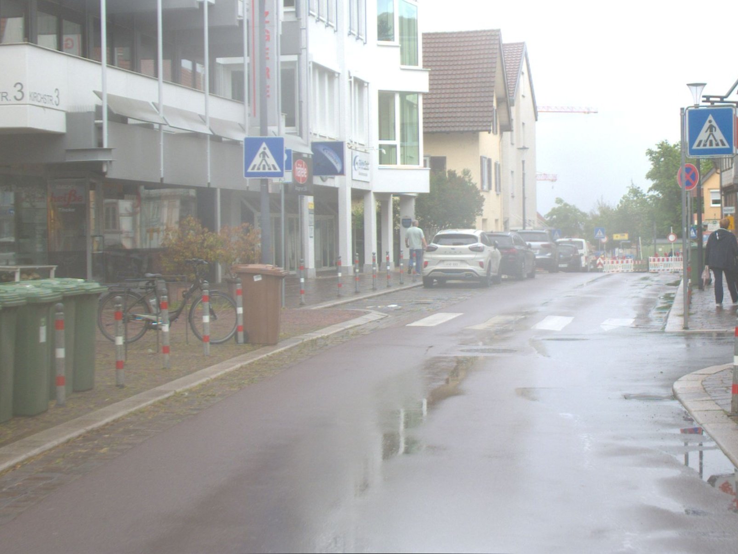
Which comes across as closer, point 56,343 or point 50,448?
point 50,448

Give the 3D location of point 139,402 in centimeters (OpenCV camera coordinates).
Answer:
(-207, 112, 1421)

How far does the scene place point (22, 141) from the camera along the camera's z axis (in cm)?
2824

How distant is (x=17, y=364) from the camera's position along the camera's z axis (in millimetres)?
12363

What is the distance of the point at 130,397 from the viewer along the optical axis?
14808 millimetres

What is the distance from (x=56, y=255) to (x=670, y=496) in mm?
23129

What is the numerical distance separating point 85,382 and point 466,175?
50.7m

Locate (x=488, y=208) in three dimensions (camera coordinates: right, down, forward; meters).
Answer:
(4.87, -2.75, 64.30)

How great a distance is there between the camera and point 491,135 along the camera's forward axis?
238 feet

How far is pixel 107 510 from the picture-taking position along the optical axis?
8969 millimetres

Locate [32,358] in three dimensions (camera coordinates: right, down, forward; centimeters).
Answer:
(-276, 67, 1295)

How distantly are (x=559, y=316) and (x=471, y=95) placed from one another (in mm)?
45319

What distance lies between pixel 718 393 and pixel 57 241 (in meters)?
18.6

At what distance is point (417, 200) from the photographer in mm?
64062

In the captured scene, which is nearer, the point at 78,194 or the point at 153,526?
the point at 153,526

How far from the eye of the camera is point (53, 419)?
515 inches

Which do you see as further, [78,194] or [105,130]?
[78,194]

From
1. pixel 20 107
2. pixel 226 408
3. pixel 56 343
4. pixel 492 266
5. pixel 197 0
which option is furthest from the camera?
pixel 492 266

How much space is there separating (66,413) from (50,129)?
14093 millimetres

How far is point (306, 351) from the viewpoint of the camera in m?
21.0

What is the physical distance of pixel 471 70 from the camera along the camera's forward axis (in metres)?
74.6

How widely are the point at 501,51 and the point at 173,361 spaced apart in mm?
59778

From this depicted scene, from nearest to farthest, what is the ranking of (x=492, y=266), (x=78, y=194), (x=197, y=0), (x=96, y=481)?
(x=96, y=481) → (x=78, y=194) → (x=197, y=0) → (x=492, y=266)
